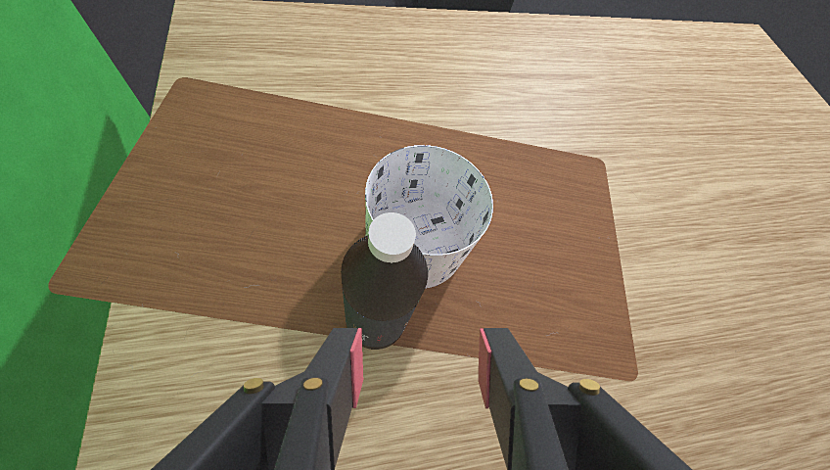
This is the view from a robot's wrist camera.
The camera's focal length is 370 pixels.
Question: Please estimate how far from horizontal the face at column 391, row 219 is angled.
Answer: 0 deg

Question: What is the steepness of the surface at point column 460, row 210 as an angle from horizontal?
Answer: 88 deg

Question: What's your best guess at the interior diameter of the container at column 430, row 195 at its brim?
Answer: 5.2 in

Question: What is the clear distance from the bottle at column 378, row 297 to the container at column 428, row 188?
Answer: 0.4 in

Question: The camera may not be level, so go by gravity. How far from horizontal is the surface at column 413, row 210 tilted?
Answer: 0 deg

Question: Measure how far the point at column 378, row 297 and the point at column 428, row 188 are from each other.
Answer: 9.6 in

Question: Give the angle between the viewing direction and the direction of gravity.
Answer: 28 deg

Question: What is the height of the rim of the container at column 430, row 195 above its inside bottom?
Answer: 4.0 in

